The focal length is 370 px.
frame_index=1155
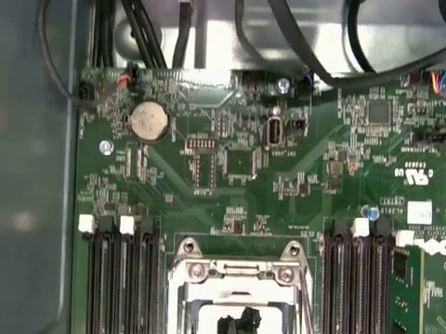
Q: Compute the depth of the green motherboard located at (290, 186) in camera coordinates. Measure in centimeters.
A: 19.9 centimetres.
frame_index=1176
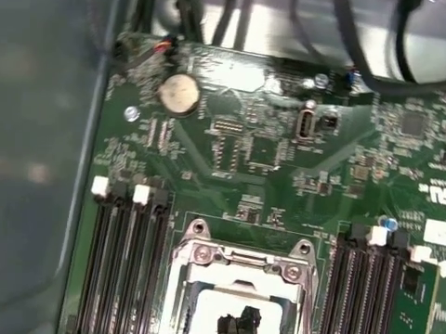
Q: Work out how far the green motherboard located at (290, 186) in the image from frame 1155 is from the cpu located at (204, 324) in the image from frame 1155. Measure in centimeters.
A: 8.5 centimetres.
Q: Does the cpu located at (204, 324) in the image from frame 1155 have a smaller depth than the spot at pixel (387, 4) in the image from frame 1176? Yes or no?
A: Yes.
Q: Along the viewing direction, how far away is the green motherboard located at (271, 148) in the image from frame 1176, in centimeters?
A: 19.5 centimetres.
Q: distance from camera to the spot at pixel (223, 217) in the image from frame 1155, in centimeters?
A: 19.8 centimetres.
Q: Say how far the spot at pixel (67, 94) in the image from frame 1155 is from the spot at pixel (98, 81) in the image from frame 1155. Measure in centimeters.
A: 3.2 centimetres.
